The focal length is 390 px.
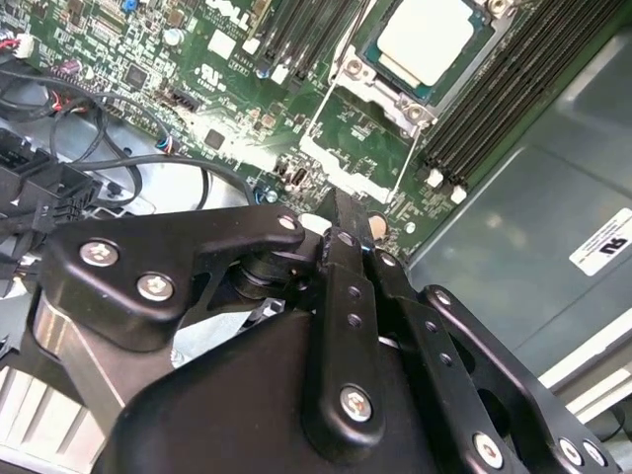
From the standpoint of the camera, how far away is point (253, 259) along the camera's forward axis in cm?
10.7

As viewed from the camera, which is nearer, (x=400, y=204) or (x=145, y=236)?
(x=145, y=236)

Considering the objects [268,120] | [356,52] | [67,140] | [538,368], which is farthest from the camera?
[67,140]

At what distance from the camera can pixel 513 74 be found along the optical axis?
0.765 ft

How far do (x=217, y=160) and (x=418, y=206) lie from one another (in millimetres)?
143

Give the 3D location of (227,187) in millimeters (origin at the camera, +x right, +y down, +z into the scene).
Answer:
(-64, -35, 288)

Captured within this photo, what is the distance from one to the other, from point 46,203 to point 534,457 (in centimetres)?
21.7

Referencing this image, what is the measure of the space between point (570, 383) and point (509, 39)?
0.623 feet

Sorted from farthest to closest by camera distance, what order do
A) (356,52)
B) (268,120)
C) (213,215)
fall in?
(268,120) → (356,52) → (213,215)

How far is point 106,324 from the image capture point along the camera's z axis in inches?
2.58

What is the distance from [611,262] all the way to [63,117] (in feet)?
1.06

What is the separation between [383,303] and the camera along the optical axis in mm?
108

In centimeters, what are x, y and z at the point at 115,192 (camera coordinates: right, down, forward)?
(-15.0, -3.2, 29.2)

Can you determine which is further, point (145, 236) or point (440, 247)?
point (440, 247)

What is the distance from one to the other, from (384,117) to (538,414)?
0.20 metres

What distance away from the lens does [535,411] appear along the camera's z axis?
0.09 meters

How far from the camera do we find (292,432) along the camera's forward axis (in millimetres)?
60

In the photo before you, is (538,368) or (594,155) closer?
(538,368)

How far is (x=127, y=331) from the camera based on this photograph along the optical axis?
0.07 metres

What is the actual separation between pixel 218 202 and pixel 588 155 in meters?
0.23

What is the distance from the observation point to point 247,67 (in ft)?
0.78

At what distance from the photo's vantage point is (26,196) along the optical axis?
0.640ft

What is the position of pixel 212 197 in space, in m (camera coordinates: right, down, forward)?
(-0.076, -0.028, 0.291)
